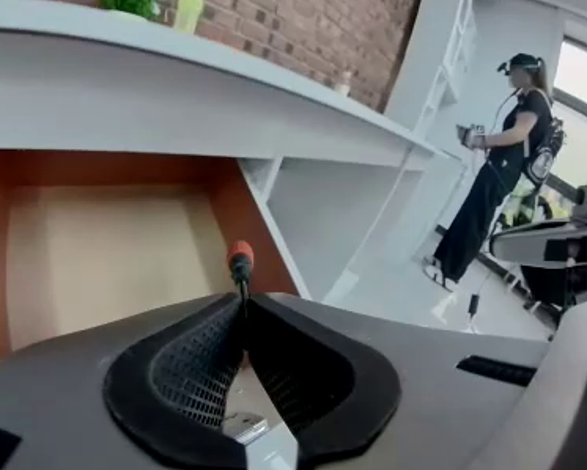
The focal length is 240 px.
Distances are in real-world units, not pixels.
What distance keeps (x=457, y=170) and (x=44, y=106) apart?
1680 millimetres

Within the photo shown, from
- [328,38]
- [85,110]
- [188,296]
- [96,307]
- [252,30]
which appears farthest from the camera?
[328,38]

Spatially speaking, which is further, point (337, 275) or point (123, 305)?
point (337, 275)

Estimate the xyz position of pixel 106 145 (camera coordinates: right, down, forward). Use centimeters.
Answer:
(-13.3, -6.0, 12.8)

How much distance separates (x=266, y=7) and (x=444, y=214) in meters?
2.613

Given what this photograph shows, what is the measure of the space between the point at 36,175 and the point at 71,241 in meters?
0.092

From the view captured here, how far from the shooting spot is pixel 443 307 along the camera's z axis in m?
1.560

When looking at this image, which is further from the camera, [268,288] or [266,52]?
[266,52]

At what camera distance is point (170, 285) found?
0.259 meters

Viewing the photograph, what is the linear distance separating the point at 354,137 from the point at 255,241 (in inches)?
9.28

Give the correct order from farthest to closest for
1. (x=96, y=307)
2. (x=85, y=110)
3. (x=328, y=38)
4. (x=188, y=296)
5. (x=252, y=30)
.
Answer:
(x=328, y=38)
(x=252, y=30)
(x=188, y=296)
(x=96, y=307)
(x=85, y=110)

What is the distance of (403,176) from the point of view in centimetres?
88.1

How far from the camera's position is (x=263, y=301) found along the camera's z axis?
0.107 metres

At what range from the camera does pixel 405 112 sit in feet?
4.516

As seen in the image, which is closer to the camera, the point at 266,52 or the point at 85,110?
the point at 85,110

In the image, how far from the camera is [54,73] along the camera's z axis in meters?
0.073

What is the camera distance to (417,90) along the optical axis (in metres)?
1.288

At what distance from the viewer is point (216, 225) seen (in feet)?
1.103

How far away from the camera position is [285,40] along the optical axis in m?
0.717

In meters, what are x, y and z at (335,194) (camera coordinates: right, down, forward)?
(0.143, -0.133, 0.797)

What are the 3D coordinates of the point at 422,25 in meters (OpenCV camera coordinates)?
(0.918, -1.255, 1.117)

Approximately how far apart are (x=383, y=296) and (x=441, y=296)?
59.0cm

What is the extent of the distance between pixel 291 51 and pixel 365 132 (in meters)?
0.680
